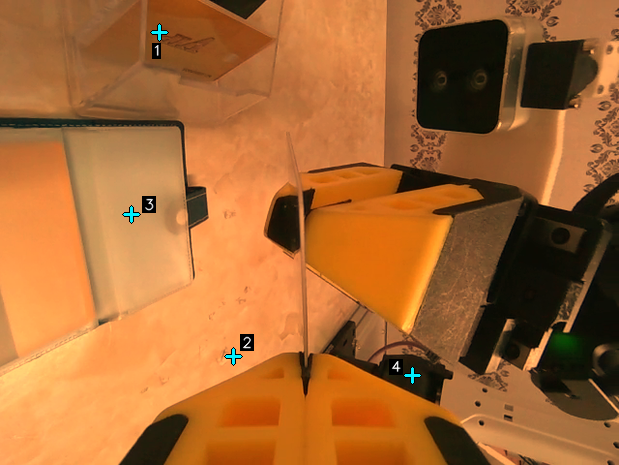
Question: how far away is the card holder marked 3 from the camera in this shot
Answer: approximately 19.5 centimeters

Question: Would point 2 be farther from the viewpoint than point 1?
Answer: yes

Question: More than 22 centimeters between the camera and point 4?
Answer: yes

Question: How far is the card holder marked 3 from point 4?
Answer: approximately 35.8 centimeters

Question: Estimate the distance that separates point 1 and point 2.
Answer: approximately 24.0 centimeters

